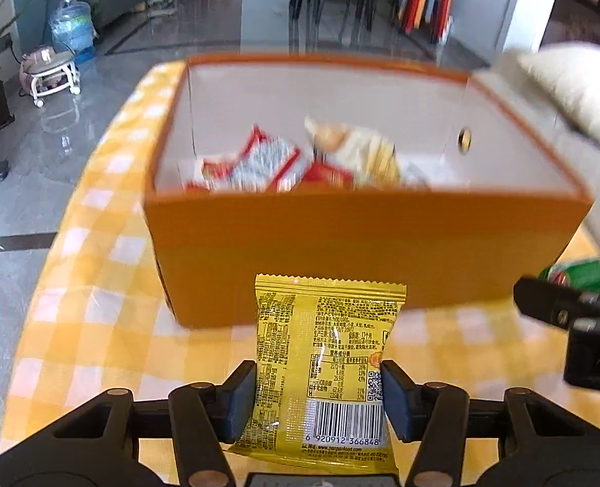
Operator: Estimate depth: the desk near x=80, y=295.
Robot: 10.1 inches
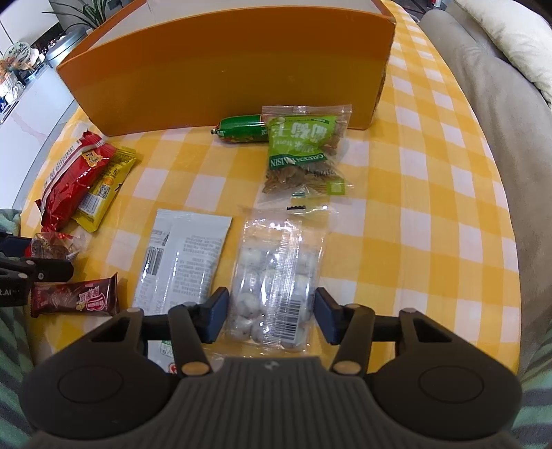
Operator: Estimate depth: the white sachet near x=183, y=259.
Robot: 6.7 inches
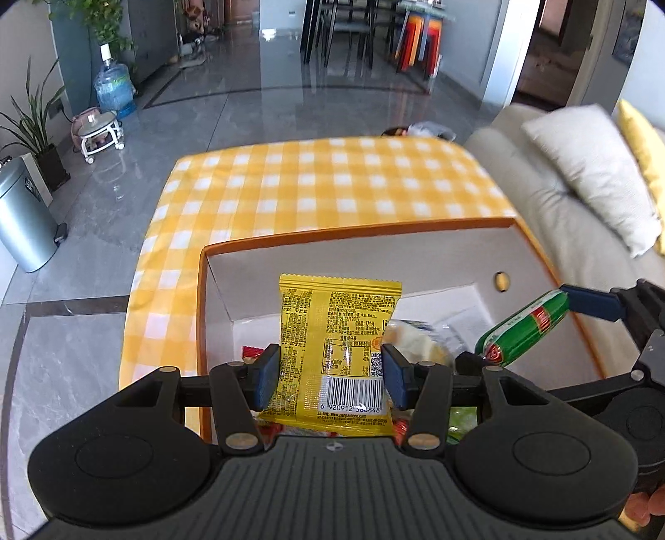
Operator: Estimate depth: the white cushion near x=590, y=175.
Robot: 18.4 inches
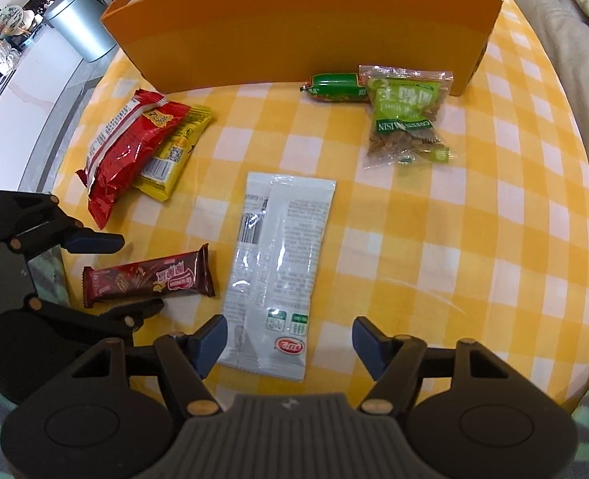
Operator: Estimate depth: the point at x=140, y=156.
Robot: 8.1 inches
